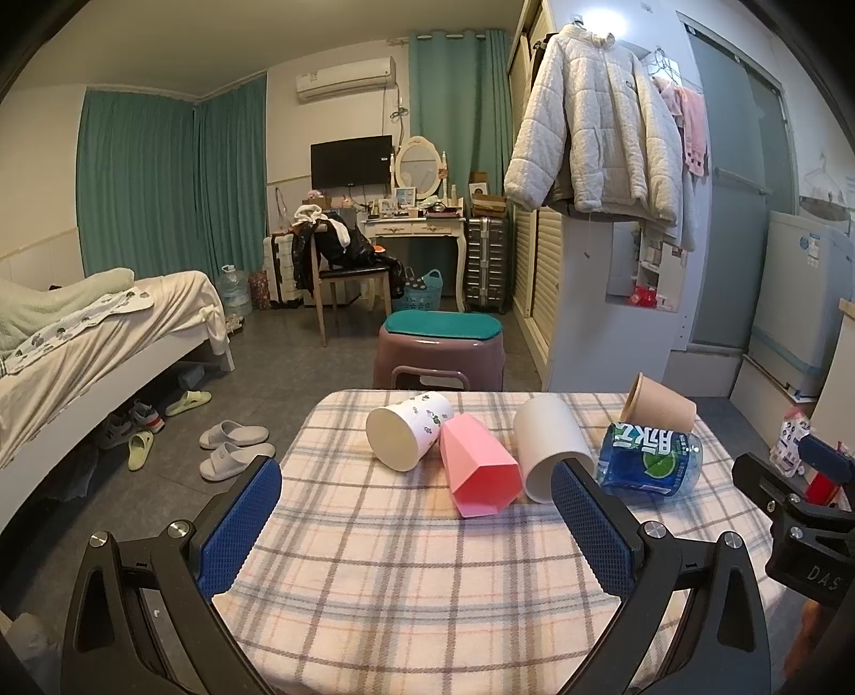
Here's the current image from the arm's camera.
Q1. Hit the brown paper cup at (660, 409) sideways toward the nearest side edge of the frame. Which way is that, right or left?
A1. right

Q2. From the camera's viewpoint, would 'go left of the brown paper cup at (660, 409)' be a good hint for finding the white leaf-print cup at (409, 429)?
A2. yes

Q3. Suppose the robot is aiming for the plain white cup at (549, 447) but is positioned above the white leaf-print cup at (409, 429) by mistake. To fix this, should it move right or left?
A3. right

